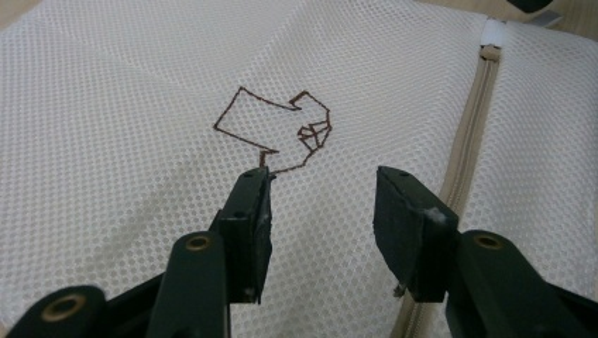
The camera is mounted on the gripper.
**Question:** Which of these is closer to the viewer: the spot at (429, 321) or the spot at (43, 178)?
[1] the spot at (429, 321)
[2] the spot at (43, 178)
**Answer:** 1

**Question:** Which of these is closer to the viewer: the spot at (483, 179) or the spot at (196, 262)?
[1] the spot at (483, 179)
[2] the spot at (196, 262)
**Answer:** 2

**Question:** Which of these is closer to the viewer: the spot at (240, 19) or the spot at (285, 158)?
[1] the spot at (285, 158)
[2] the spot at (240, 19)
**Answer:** 1

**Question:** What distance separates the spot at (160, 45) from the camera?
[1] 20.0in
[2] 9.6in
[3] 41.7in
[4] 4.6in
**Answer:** 2

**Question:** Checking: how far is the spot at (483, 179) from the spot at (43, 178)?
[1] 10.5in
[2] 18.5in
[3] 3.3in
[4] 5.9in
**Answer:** 1

